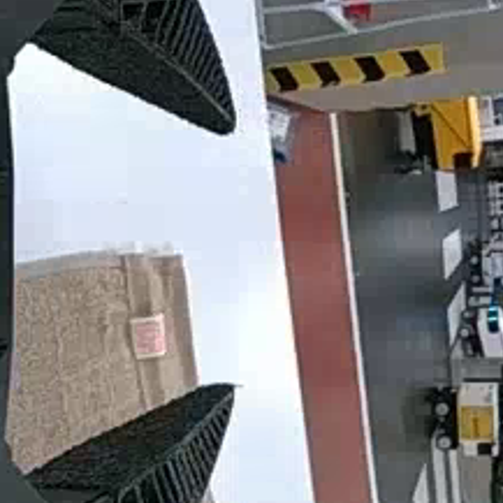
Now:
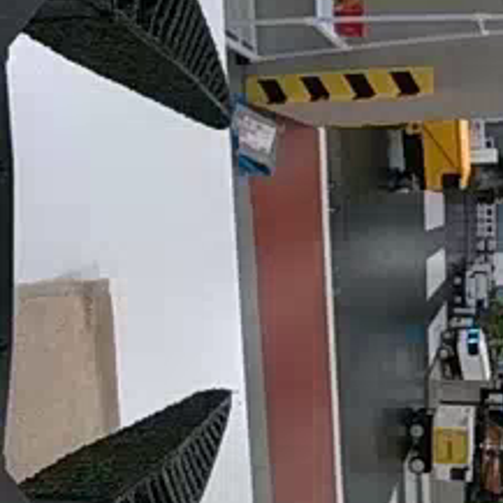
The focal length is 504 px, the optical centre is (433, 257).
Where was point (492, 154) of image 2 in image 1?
[502, 131]
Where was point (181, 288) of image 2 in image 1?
[237, 259]
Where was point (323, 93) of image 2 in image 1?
[333, 78]
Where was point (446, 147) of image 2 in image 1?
[456, 126]
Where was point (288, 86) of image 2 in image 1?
[299, 73]
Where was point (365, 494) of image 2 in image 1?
[395, 473]
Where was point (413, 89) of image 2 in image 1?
[423, 68]
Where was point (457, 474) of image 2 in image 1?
[484, 448]
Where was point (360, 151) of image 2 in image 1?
[371, 135]
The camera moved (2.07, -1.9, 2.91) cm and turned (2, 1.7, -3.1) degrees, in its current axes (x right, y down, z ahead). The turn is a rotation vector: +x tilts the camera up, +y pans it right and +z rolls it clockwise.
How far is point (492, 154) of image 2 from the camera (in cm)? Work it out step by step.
In image 1: (502, 131)
Lens distortion: small
Corrected for the turn = (502, 131) rotated by (-2, -1.7, 3.1) degrees = (492, 153)
Shift in y = 153 - 154 = -1 px, too small to triangulate
Estimated depth ~ 871.4 cm
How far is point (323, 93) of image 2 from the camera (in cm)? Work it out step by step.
In image 1: (333, 78)
Lens distortion: small
Corrected for the turn = (333, 78) rotated by (-2, -1.7, 3.1) degrees = (328, 91)
Shift in x = 328 - 323 = 5 px, too small to triangulate
Estimated depth ~ 206.2 cm
